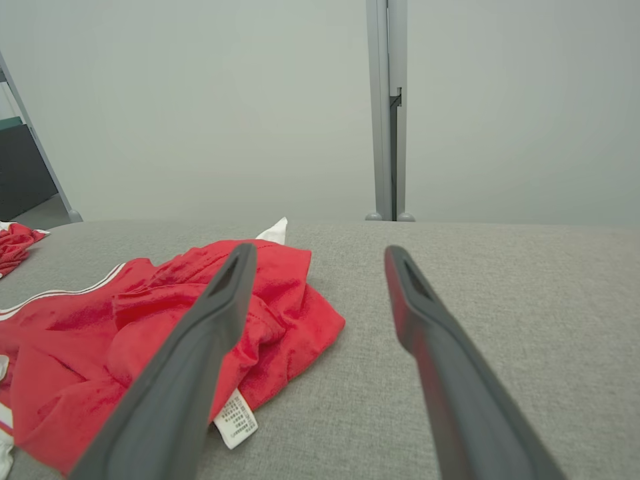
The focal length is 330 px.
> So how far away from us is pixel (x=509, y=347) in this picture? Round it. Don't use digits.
twenty-two centimetres
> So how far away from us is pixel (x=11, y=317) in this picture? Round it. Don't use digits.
thirty-one centimetres
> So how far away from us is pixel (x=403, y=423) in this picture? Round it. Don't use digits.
nineteen centimetres
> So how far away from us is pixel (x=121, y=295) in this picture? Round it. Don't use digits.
twenty-five centimetres
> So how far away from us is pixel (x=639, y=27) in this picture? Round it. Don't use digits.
forty-five centimetres
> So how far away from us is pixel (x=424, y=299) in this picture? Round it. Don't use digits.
eight centimetres
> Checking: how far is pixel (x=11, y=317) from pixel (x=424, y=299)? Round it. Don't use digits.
forty centimetres
